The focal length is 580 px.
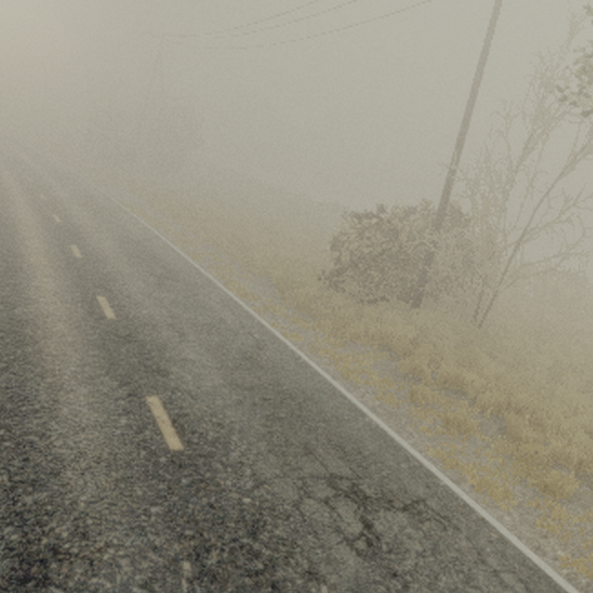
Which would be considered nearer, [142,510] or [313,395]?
[142,510]

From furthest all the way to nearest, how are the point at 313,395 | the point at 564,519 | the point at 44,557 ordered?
the point at 313,395
the point at 564,519
the point at 44,557

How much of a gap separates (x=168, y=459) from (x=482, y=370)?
8.10m

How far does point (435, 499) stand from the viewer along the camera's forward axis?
316 inches

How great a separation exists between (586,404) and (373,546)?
7819mm

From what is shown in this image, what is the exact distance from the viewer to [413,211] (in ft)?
66.3

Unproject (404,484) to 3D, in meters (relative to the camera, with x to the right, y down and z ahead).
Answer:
(1.48, 2.46, 8.19)

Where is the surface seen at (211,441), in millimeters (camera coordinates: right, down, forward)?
(-1101, 1857, 8172)

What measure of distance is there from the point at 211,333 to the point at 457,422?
5169 millimetres

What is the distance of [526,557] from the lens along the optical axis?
7.23 metres

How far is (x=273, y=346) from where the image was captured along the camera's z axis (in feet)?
41.3

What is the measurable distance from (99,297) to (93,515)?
24.7 feet

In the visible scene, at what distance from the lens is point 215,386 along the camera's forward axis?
32.4 ft

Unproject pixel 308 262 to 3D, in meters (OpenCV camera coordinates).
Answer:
(0.51, -1.44, 22.93)

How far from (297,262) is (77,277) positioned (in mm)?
9348

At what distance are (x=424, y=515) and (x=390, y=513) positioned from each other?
1.56 ft

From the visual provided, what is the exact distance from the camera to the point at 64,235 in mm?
18519

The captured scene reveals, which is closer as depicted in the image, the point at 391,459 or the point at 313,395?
the point at 391,459

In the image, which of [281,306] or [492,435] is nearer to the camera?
[492,435]

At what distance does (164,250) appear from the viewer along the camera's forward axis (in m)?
19.8

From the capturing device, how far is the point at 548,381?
583 inches

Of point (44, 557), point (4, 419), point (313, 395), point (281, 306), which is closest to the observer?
point (44, 557)

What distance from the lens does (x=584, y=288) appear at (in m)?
25.6
